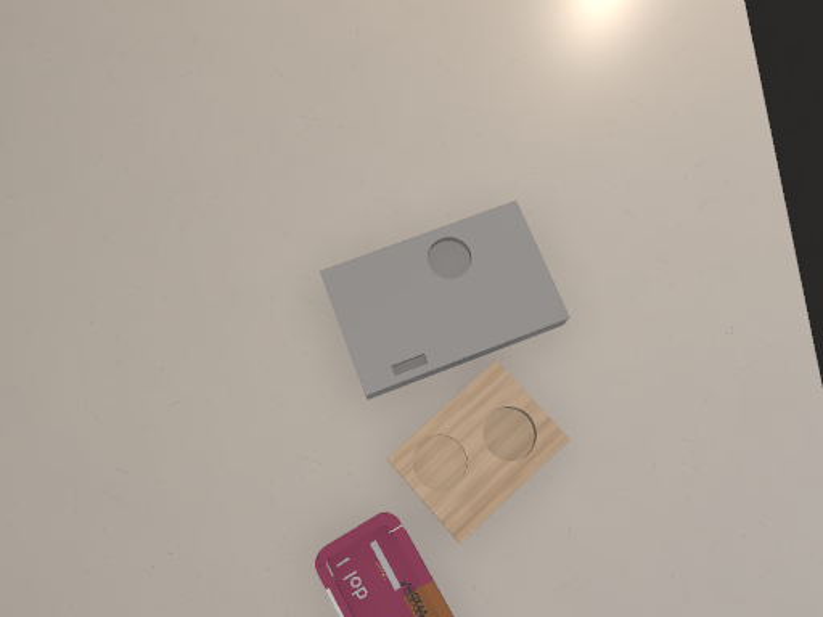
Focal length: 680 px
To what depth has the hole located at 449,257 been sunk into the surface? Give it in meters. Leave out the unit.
0.009
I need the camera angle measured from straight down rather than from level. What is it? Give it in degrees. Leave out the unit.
15
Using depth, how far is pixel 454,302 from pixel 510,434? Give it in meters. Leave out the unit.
0.114
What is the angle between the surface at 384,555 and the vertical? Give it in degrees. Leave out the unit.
90
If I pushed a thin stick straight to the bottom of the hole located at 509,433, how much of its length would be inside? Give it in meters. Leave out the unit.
0.011
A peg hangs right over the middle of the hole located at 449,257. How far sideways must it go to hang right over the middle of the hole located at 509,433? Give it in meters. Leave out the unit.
0.148
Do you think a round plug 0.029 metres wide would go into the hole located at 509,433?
yep
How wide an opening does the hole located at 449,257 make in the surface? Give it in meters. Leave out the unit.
0.036
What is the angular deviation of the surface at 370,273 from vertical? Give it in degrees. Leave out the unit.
90
